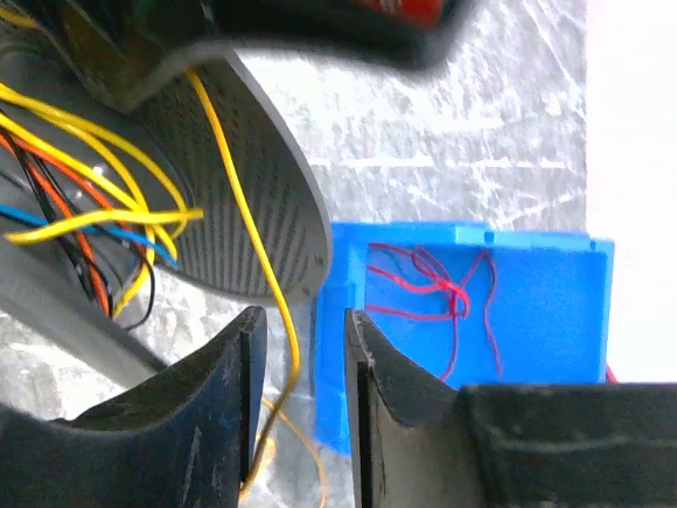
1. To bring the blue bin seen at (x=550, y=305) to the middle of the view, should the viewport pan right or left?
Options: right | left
right
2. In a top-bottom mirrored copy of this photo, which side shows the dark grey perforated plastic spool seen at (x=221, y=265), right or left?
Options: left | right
left
